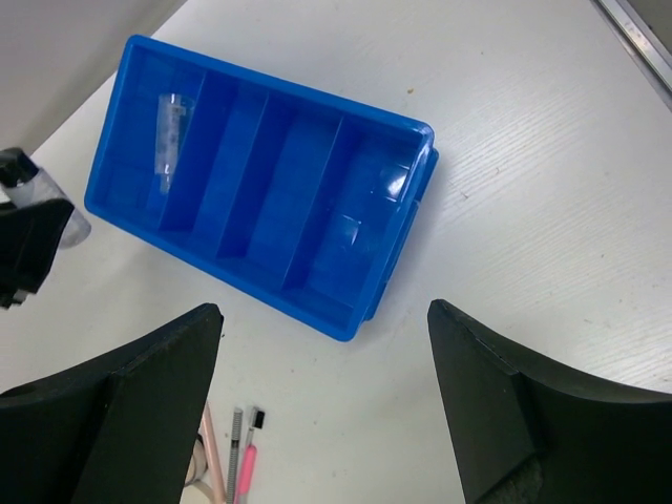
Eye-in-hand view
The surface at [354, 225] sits forty-four centimetres from the camera.
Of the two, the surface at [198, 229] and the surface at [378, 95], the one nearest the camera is the surface at [378, 95].
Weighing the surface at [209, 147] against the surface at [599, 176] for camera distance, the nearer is the surface at [599, 176].
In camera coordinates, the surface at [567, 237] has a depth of thirty-eight centimetres.
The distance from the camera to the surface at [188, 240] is forty-six centimetres.
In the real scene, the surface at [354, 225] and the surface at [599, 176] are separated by twenty-three centimetres, point to point.
